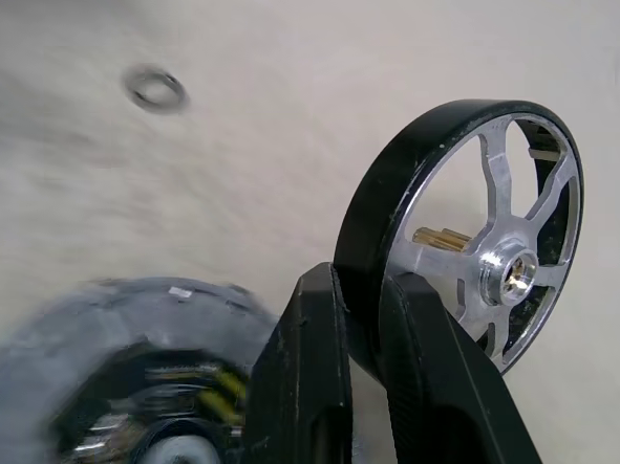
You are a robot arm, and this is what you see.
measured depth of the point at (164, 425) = 102 millimetres.
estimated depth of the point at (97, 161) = 141 millimetres.
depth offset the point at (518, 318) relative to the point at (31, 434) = 37 millimetres.
